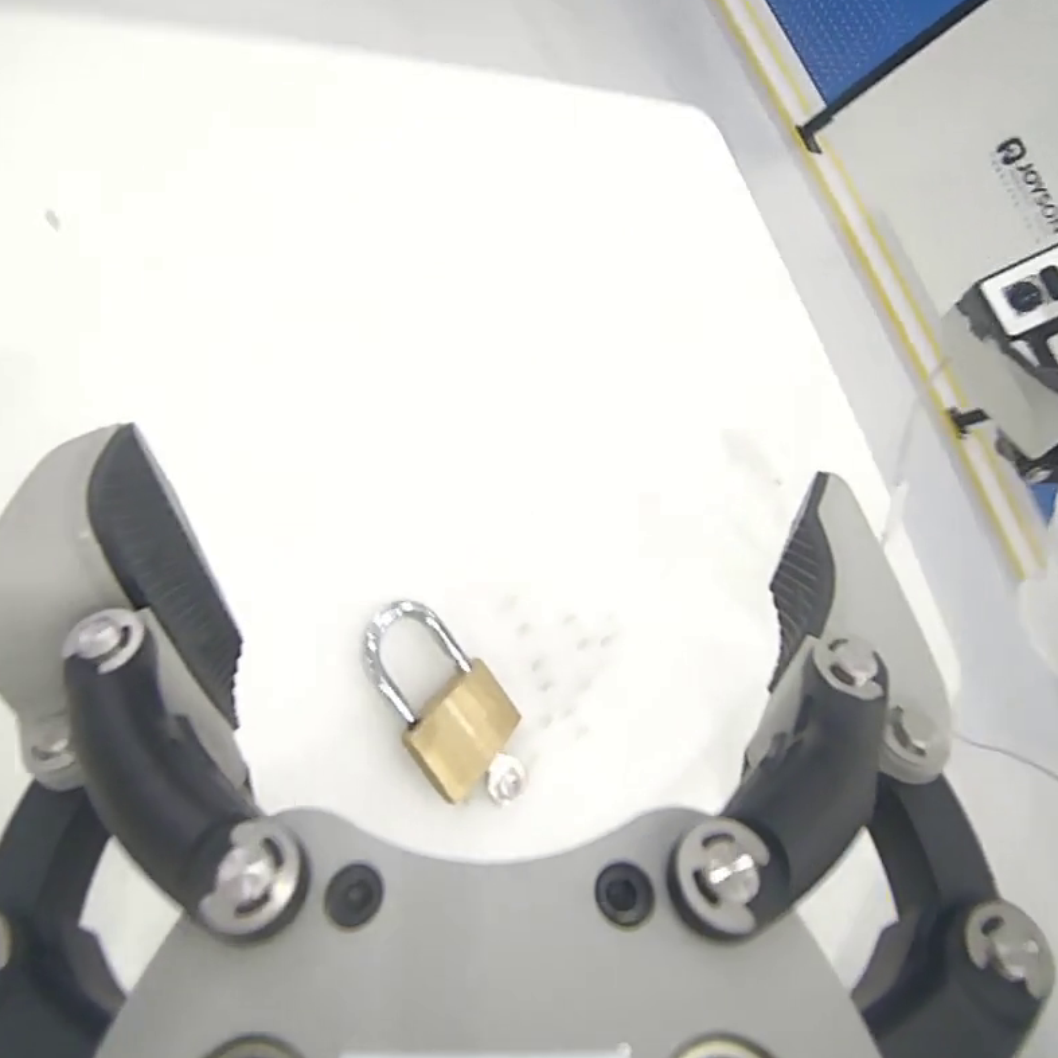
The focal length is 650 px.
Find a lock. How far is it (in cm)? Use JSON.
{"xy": [461, 729], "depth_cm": 24.9}
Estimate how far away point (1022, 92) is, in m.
2.23
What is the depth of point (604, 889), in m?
0.06
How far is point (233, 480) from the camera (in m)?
0.24
